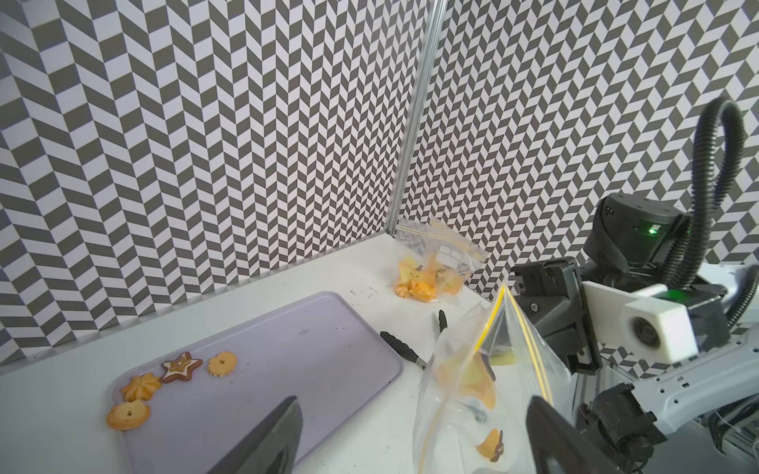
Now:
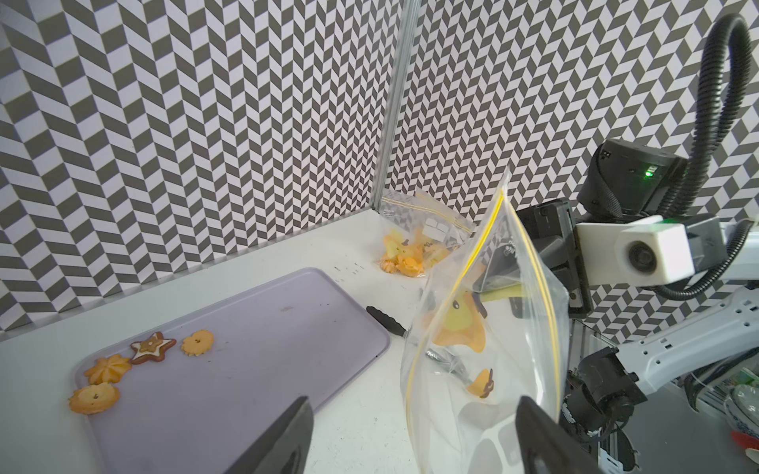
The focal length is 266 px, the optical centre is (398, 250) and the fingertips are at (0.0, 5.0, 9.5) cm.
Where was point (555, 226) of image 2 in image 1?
[561, 287]
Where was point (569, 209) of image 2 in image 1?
[575, 268]
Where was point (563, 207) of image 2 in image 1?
[569, 268]
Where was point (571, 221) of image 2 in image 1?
[578, 280]
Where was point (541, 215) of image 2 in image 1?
[547, 275]
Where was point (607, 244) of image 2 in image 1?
[612, 312]
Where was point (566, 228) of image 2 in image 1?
[572, 288]
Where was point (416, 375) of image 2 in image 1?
[430, 433]
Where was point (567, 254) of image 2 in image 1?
[574, 315]
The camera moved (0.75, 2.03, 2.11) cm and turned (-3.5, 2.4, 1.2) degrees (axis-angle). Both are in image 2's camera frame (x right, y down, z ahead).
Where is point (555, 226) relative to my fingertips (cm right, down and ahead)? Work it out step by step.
Match in image 1: (561, 287)
Lens distortion: small, but non-square pixels can throw off triangulation
Depth by eye ~ 21.7 cm
Right of the camera = (x - centre x) * depth / focal length = (555 - 398) * 21.7 / 266 = 12.8 cm
Down from the camera = (y - centre y) * depth / focal length = (226 - 250) * 21.7 / 266 = -2.0 cm
Offset = (right, down, depth) - fingertips = (12.8, -2.0, 21.7) - (0.0, 5.0, 9.5) = (12.8, -7.0, 12.2) cm
Between the fingers? no
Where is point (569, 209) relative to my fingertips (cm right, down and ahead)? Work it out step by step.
Match in image 1: (575, 268)
Lens distortion: small, but non-square pixels can throw off triangulation
Depth by eye ~ 22.1 cm
Right of the camera = (x - centre x) * depth / focal length = (569 - 398) * 22.1 / 266 = 14.2 cm
Down from the camera = (y - centre y) * depth / focal length = (209 - 250) * 22.1 / 266 = -3.4 cm
Offset = (right, down, depth) - fingertips = (14.2, -3.4, 22.1) - (0.0, 5.0, 9.5) = (14.2, -8.4, 12.6) cm
Between the fingers? no
